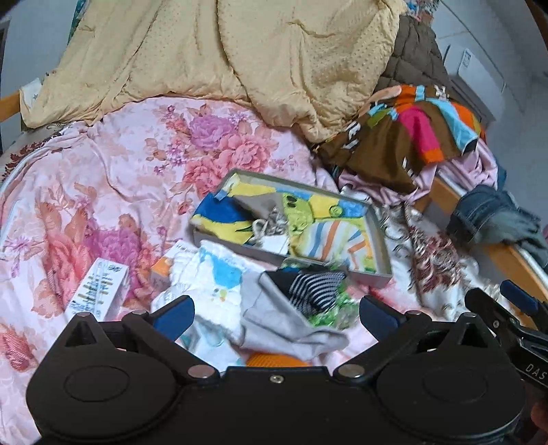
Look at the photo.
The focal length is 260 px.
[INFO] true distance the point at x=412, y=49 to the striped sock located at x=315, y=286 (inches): 34.9
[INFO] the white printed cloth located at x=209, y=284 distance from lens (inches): 11.1
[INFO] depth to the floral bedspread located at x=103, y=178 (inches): 16.4
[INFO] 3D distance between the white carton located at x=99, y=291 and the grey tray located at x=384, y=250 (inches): 19.2
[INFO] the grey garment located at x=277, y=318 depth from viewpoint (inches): 10.9
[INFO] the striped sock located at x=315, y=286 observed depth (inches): 11.6
